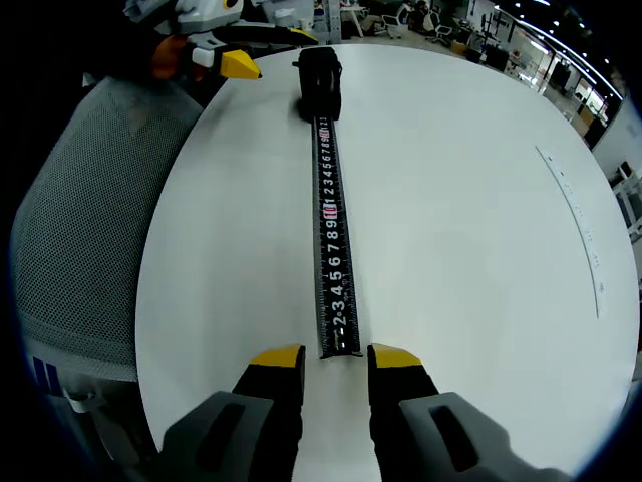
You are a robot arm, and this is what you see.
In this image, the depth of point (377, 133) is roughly 0.21 m.
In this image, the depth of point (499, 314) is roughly 0.13 m.
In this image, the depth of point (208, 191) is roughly 0.20 m.
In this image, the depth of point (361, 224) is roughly 0.17 m.
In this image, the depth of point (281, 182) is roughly 0.19 m.
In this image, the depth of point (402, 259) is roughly 0.15 m.
